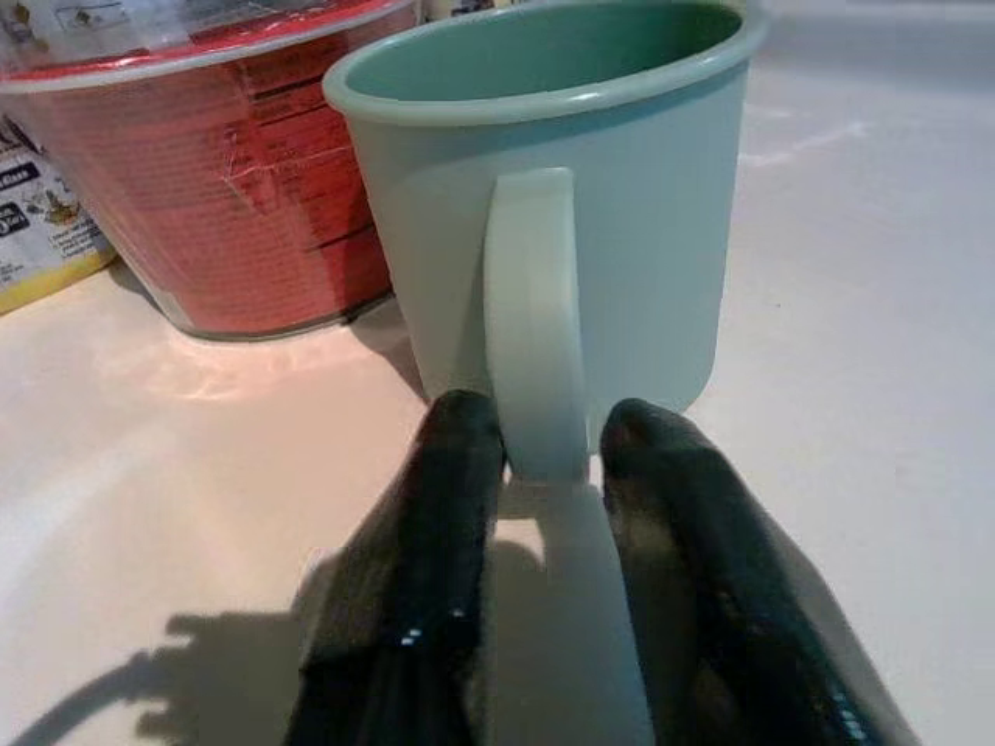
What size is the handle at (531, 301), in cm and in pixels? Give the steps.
Real span ≈ 4.9 cm
Endpoints: (524, 172), (541, 480)
Apparent span = √((541 - 524)² + (480 - 172)²) = 308 px
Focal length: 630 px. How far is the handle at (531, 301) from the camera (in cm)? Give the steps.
Depth = focal length × real span / apparent span = 630 × 4.9 / 308 = 10.0 cm
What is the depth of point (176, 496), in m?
0.153
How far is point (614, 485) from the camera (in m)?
0.089
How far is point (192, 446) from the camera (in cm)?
16.7
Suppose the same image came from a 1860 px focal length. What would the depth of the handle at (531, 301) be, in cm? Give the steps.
Depth = focal length × real span / apparent span = 1860 × 4.9 / 308 = 29.6 cm
